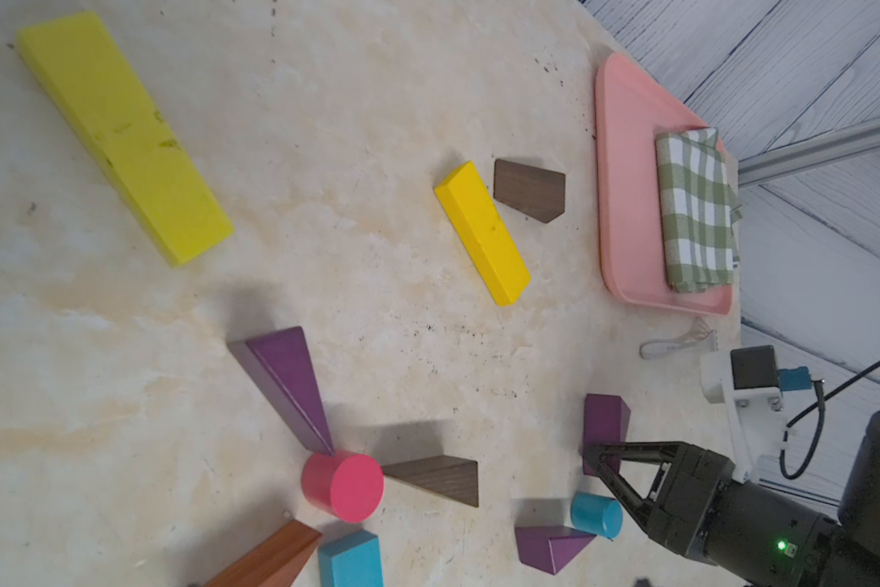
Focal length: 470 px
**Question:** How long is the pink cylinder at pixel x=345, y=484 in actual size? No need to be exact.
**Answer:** around 40 mm

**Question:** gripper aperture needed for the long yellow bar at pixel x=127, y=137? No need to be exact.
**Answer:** around 30 mm

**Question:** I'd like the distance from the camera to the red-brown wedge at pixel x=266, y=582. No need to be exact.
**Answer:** around 194 mm

